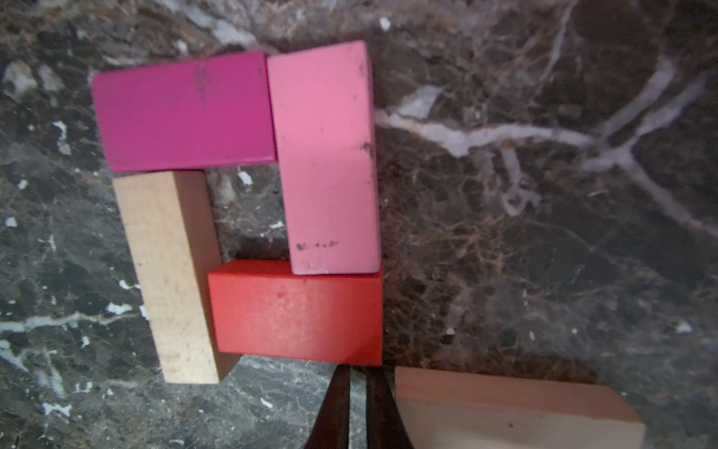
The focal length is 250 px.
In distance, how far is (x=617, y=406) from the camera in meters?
0.081

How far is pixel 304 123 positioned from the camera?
0.073m

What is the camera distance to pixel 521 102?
0.251 ft

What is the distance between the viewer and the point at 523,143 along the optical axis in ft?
0.258

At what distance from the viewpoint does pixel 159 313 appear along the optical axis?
0.094 meters

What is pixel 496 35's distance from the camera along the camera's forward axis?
0.074 metres

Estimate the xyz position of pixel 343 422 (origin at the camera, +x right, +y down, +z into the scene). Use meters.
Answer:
(-0.003, 0.048, 0.068)

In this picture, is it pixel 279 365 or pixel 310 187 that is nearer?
pixel 310 187

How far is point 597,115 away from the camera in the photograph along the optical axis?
0.074 metres

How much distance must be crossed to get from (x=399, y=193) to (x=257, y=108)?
0.051 m

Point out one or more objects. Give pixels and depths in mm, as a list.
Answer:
- loose tan block (505, 408): 81 mm

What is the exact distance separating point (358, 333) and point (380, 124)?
0.213ft

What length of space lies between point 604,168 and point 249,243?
0.400ft

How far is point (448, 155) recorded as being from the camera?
3.24 inches

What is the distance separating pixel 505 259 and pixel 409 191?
0.039 metres

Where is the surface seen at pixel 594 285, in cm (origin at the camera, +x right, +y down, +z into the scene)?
(8.0, 1.7, 8.4)

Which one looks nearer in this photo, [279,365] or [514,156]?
[514,156]
